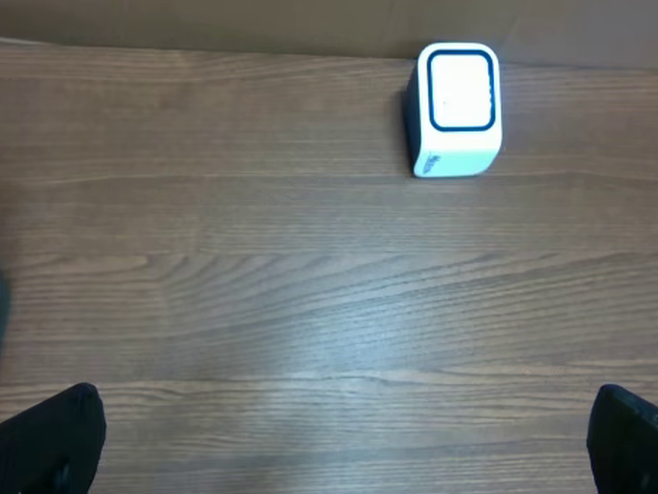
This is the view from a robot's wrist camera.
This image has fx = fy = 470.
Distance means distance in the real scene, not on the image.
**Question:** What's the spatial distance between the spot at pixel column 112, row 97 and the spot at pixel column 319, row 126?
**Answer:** About 23.4 centimetres.

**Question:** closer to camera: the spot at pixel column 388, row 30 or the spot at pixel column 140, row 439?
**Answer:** The spot at pixel column 140, row 439.

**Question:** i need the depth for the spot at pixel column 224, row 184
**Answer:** About 50.5 centimetres.

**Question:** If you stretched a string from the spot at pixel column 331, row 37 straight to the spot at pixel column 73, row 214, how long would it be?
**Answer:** About 35.0 centimetres.

